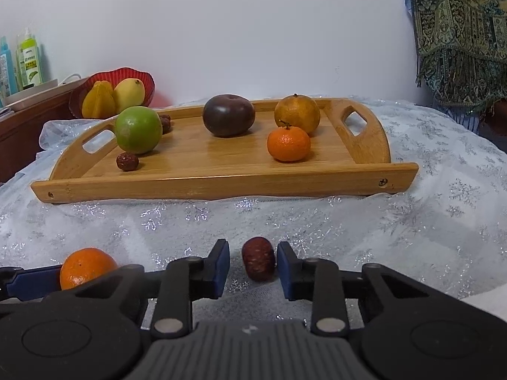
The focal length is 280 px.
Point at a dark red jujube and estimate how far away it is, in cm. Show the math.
Location: (259, 263)
Opposite edges: (255, 236), (263, 282)
Span in pixels = √((263 − 255)² + (282 − 236)²) = 47 px
Real span ≈ 2.6 cm
Depth = focal length × real span ÷ span in pixels = 280 × 2.6 ÷ 47 = 15.5 cm
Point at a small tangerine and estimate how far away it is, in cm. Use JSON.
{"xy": [288, 143], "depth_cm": 25.4}
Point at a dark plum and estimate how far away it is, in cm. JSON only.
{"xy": [228, 120], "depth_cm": 32.8}
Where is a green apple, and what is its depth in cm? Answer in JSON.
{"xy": [138, 129], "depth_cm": 29.5}
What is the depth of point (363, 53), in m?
0.655
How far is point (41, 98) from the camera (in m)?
0.492
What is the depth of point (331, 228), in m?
0.190
